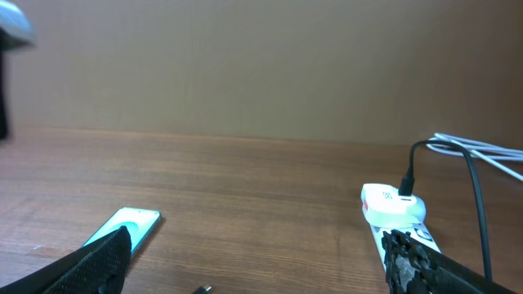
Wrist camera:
- L/R of the phone at pixel column 140, row 220 w.r.t. gripper: Left.
- the phone at pixel column 140, row 220 distance along gripper axis: 21.7 cm.
